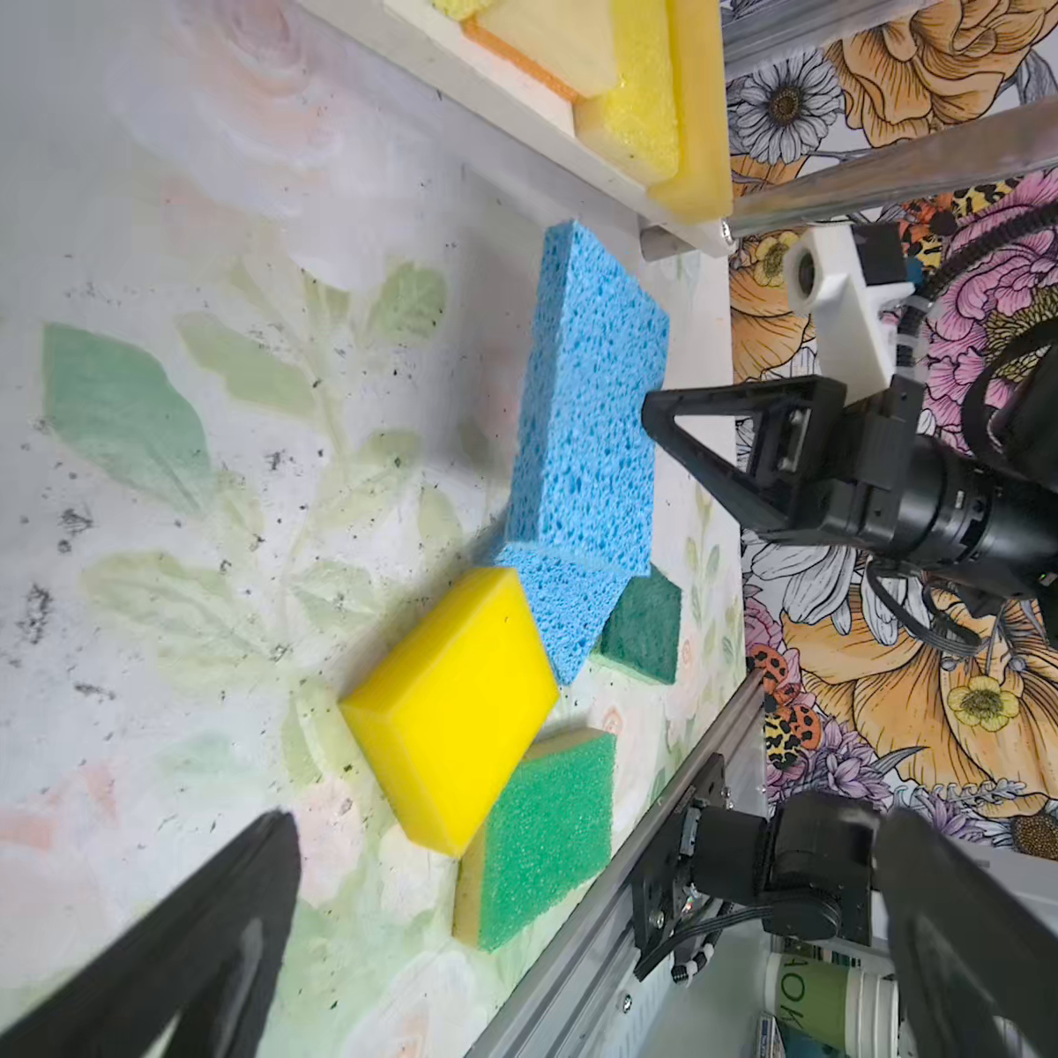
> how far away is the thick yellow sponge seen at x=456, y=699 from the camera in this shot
approx. 22.6 cm
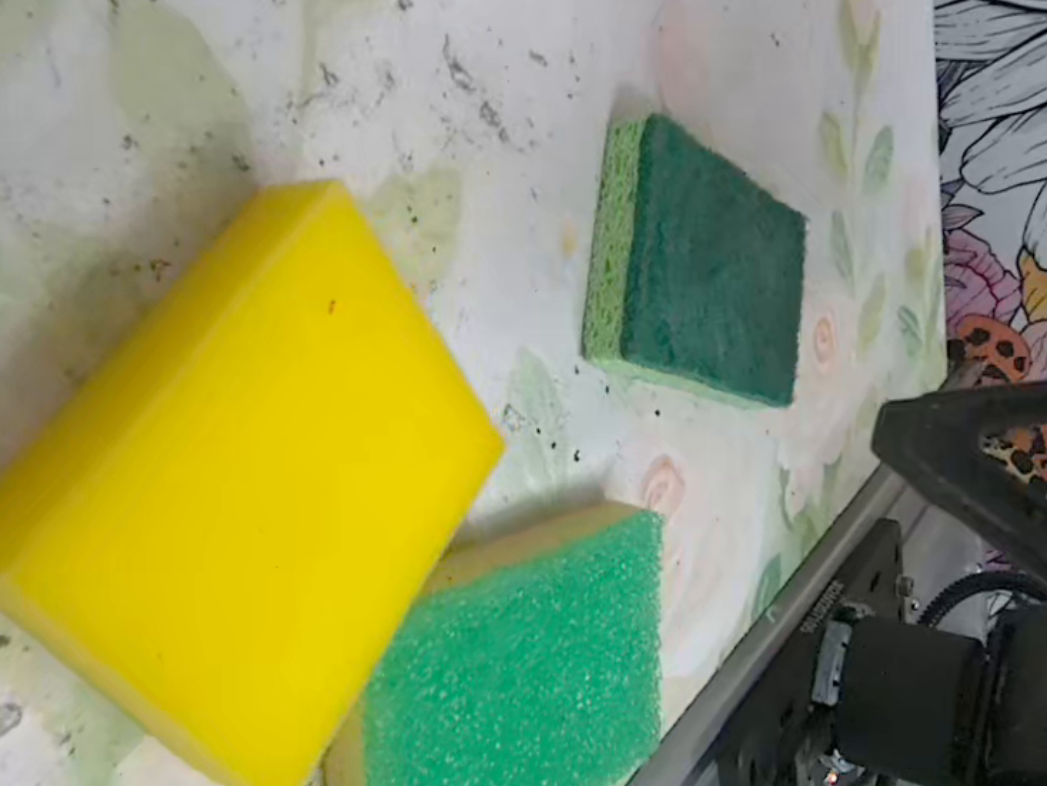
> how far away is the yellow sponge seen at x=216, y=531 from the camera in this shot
approx. 15.8 cm
